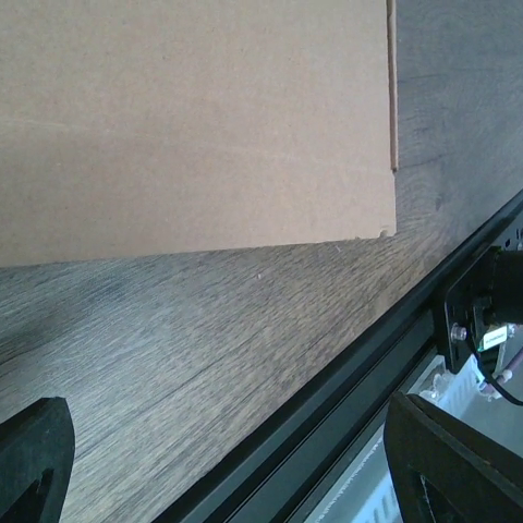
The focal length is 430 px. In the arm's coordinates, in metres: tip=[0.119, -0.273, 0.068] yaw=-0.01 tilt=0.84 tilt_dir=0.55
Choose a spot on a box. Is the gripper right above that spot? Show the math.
Box: pixel (136, 121)
Where the gripper would land: (101, 368)
Offset right in the image ≈ -0.004 m
Offset up in the image ≈ 0.072 m
Image right, in the arm's axes = (cos(yaw), sin(yaw)) = (cos(-0.01), sin(-0.01)) = (1.000, -0.010)
Image up, in the arm's axes = (-sin(yaw), cos(yaw)) = (0.010, 1.000)
Move = offset right · image right + offset up · image up = -0.004 · (1.000, -0.010) + 0.072 · (0.010, 1.000) = (-0.003, 0.072) m
Target = tip + move = (0.119, -0.273) + (-0.003, 0.072) = (0.116, -0.201) m
Length of the move = √((-0.003)² + 0.072²) = 0.072 m
Lined up (within 0.02 m)? 0.072 ≥ 0.02, so no
